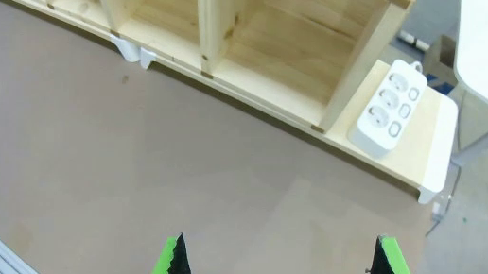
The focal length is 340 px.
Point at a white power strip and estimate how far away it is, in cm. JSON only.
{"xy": [377, 129], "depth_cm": 49.0}
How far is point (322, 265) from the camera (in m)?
0.50
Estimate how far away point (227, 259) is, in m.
0.48
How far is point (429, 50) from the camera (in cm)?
176.0
